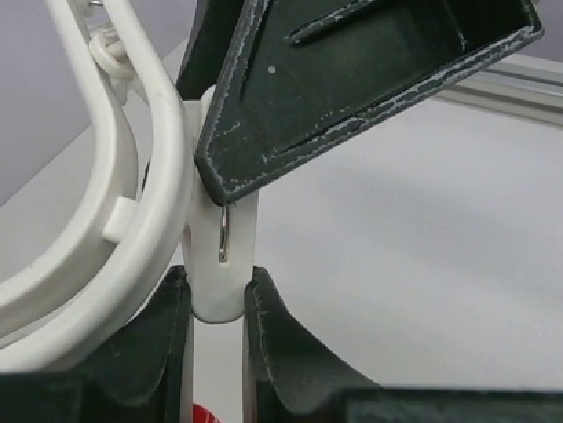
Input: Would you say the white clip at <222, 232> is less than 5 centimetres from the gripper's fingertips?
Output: yes
